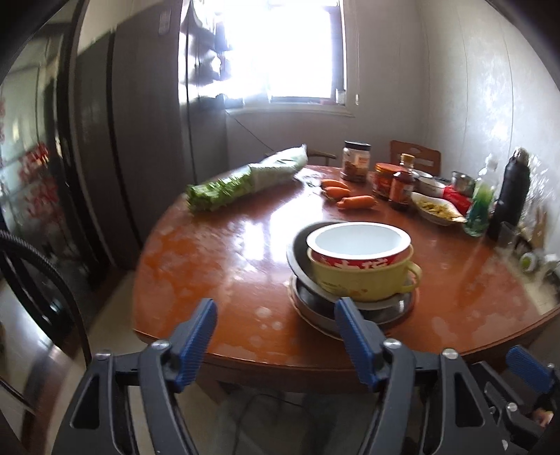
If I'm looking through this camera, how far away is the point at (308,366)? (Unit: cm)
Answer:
Along the camera's viewing axis, the point at (308,366) is 19.5 cm out.
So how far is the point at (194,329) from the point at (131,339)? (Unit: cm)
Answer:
The vector from the point at (194,329) to the point at (131,339) has a length of 124.2 cm.
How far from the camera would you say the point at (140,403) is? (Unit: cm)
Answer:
The point at (140,403) sits 61.8 cm from the camera.
